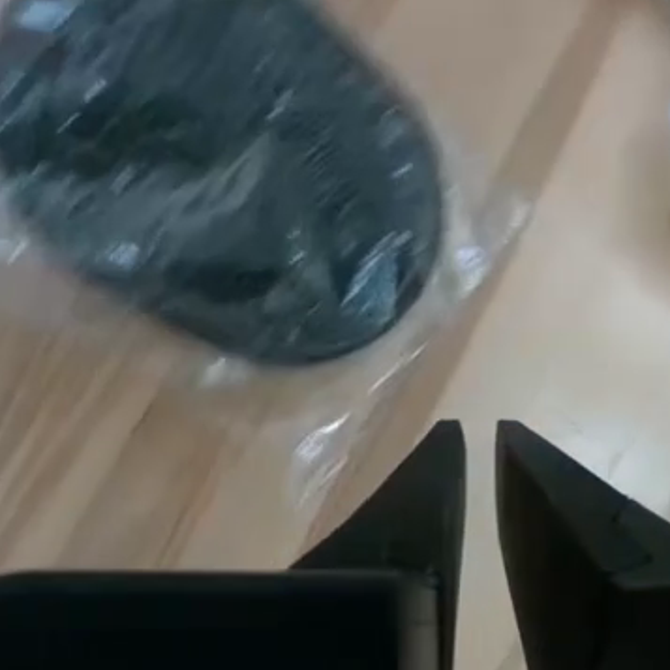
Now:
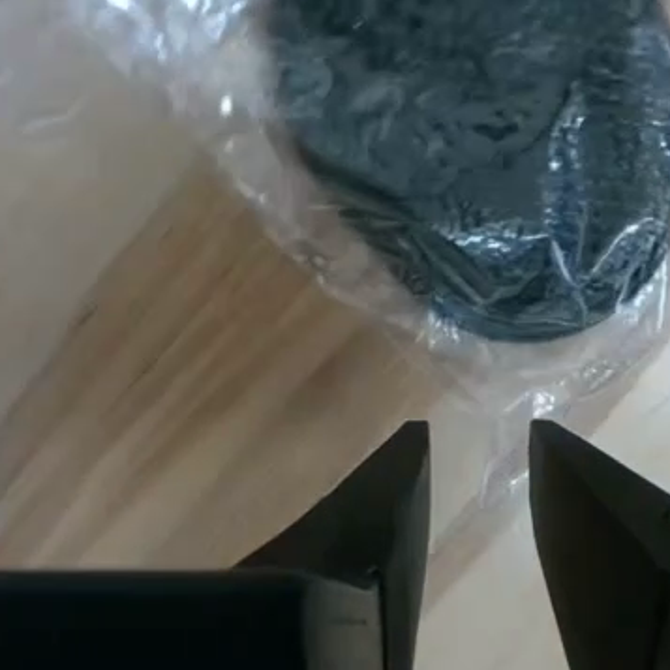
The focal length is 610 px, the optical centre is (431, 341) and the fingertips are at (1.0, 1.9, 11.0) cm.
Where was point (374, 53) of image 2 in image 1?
[80, 166]
